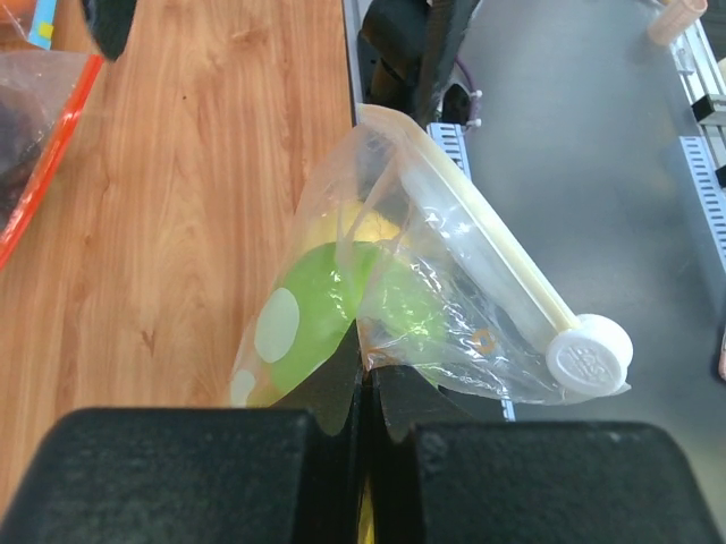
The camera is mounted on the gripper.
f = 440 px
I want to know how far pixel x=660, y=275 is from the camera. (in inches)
About 21.2 inches.

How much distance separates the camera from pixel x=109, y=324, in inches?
Roughly 15.3 inches from the viewpoint.

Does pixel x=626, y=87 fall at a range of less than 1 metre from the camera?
Yes

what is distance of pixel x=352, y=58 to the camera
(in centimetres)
Approximately 53.7 centimetres.

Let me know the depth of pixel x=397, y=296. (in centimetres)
About 10.9 centimetres from the camera.

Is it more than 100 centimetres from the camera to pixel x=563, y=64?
No

